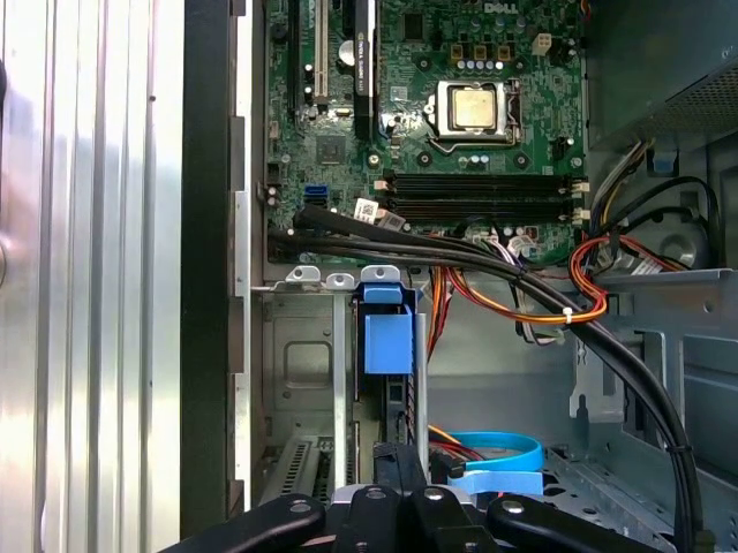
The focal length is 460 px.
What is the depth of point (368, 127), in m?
0.30
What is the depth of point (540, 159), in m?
0.35
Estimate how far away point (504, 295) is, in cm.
36.4
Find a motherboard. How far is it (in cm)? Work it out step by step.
Position in the image: (423, 115)
Edges: (266, 131), (582, 131)
Apparent span = 582 − 266 = 316 px
Actual span ≈ 24.5 cm
Depth = focal length × actual span ÷ apparent span = 460 × 24.5 ÷ 316 = 35.7 cm
